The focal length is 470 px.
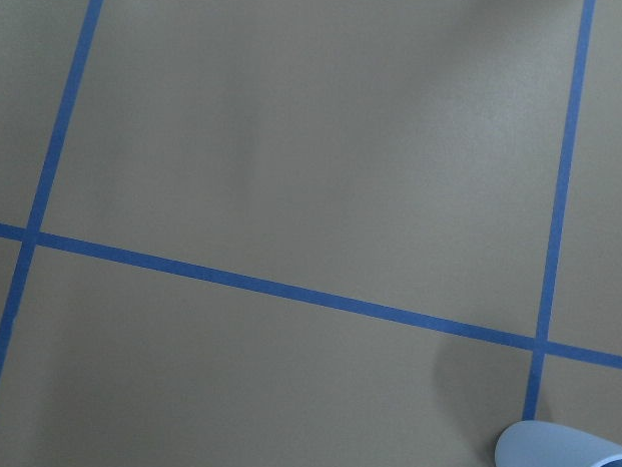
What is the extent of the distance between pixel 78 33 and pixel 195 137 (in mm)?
123

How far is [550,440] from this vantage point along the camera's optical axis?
1.017ft

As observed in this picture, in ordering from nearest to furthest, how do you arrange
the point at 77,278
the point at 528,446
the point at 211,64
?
the point at 528,446 < the point at 77,278 < the point at 211,64

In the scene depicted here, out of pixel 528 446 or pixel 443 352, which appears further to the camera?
pixel 443 352

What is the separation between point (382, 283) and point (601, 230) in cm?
18.8

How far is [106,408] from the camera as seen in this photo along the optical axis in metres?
0.339

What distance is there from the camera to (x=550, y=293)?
0.374 m

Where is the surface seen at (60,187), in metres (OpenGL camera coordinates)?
(-0.189, 0.034, -0.351)

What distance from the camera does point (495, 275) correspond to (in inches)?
14.63

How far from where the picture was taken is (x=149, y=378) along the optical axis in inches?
13.53

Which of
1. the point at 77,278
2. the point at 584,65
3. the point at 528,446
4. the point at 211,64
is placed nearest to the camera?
the point at 528,446

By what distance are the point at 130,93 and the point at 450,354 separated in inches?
12.61

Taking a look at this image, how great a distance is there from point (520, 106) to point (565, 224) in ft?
0.340

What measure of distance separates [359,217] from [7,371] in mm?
284

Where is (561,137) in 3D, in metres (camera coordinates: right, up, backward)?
(0.207, 0.079, -0.386)

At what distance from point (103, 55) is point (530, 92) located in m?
0.345

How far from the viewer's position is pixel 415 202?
0.371 metres

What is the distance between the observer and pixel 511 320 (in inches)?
14.54

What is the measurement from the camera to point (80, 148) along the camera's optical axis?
0.355m

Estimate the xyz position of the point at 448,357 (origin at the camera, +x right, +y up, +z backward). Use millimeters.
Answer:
(107, -96, -363)

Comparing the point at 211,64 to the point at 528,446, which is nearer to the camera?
the point at 528,446

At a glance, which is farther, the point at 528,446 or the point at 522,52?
the point at 522,52

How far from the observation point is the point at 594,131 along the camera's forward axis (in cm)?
38.9
